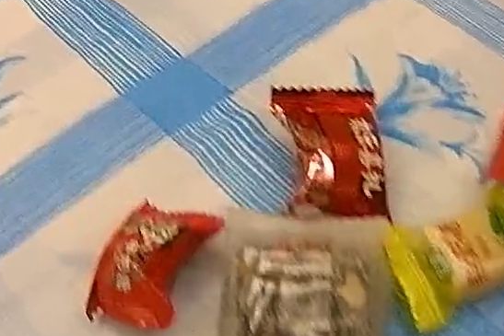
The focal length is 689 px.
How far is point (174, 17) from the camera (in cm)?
25.3
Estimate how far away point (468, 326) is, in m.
0.186
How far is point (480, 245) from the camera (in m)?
0.187
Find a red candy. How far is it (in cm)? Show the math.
Location: (341, 167)
Endpoints: (298, 159), (380, 145)
Size in the image = sqrt((380 - 298)^2 + (159 - 145)^2) = 83 px
Actual size ≈ 2.5 cm
Depth = focal length * actual size / size in the image = 689 * 2.5 / 83 = 20.8 cm
